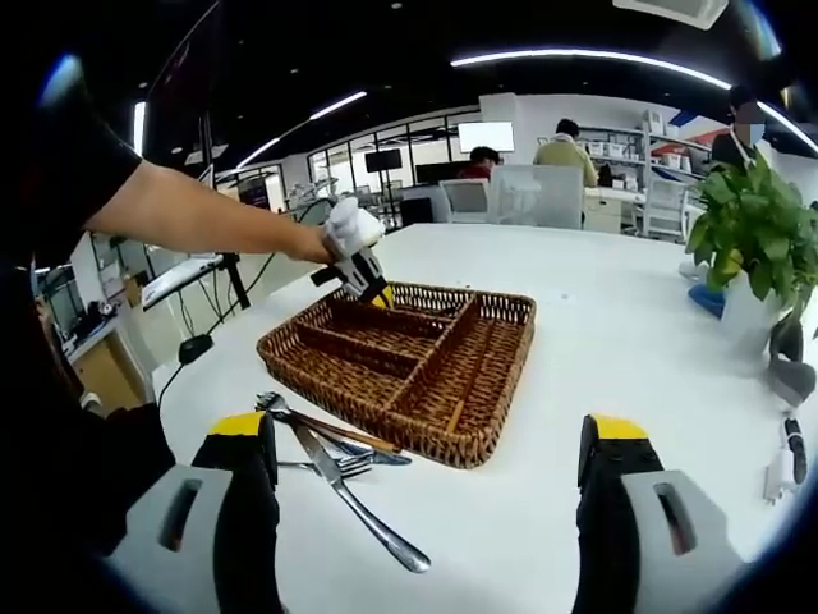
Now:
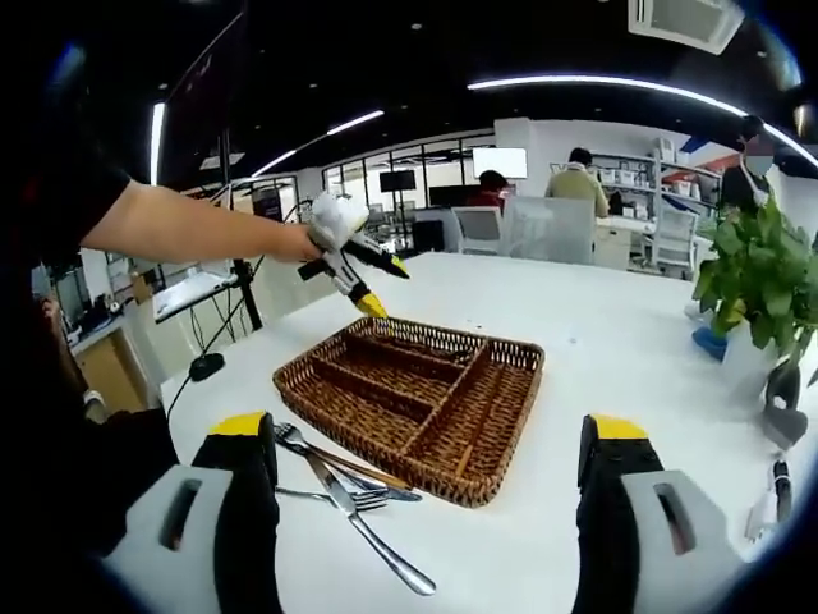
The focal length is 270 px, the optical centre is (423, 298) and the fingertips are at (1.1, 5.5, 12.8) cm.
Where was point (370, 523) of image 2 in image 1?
[356, 492]
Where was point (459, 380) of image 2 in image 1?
[446, 332]
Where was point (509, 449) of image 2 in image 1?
[502, 399]
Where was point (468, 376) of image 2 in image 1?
[456, 329]
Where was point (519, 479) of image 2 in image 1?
[515, 434]
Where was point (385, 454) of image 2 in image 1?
[369, 413]
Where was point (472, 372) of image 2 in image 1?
[460, 326]
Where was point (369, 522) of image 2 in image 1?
[355, 490]
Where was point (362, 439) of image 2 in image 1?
[344, 398]
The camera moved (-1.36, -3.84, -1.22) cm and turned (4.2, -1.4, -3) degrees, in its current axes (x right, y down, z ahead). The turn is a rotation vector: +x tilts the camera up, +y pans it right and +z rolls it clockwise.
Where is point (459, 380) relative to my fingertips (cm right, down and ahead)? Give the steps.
Match in image 1: (446, 332)
Lens distortion: too large to triangulate
Depth ~ 34.4 cm
Right of the camera ~ 4.8 cm
Down from the camera ~ 10.9 cm
From the fingertips = (right, down, depth) - fingertips = (4.8, 10.9, 34.4) - (1.1, 5.5, 12.8) = (3.7, 5.4, 21.6) cm
Between the fingers? no
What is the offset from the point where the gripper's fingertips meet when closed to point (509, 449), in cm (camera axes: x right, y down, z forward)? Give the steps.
Match in image 1: (502, 399)
Lens distortion: too large to triangulate
Depth ~ 23.2 cm
Right of the camera ~ 8.7 cm
Down from the camera ~ 15.3 cm
From the fingertips = (right, down, depth) - fingertips = (8.7, 15.3, 23.2) - (1.1, 5.5, 12.8) = (7.6, 9.8, 10.4) cm
Between the fingers? no
